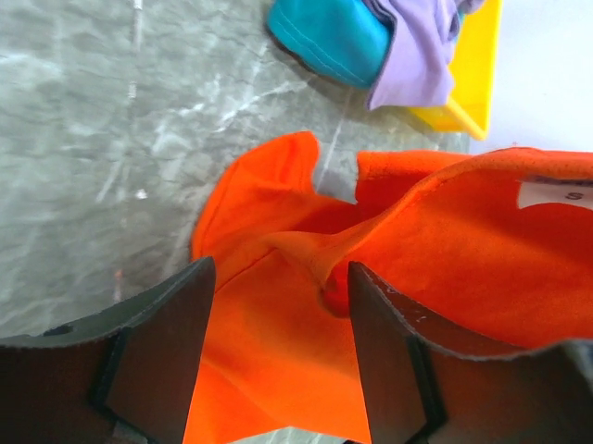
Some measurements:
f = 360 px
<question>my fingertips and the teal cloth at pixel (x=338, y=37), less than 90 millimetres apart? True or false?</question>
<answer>false</answer>
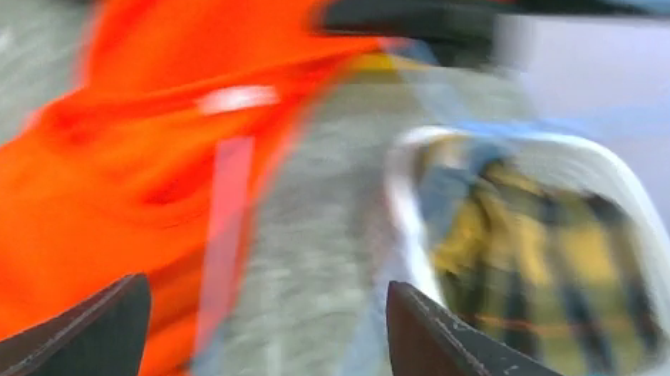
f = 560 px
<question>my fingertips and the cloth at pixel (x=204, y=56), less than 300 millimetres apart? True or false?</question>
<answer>true</answer>
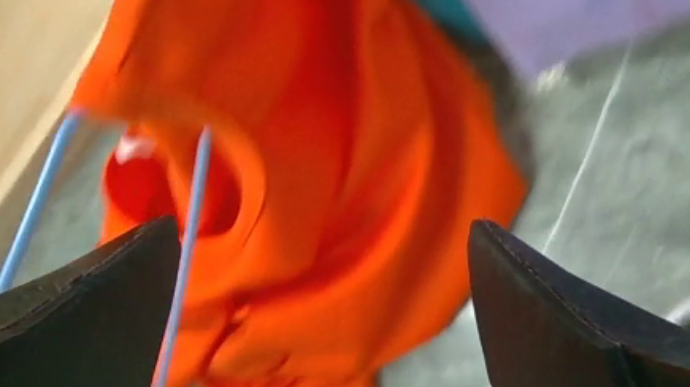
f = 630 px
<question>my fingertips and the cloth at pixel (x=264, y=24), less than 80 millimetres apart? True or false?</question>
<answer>false</answer>
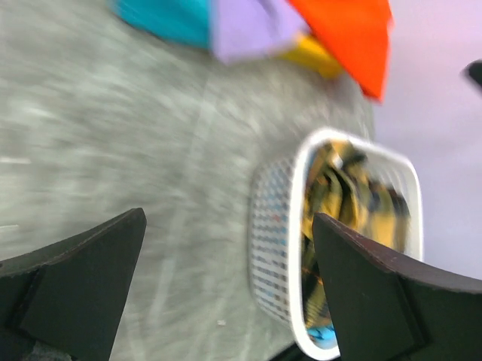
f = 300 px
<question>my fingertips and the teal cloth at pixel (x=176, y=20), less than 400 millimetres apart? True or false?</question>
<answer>true</answer>
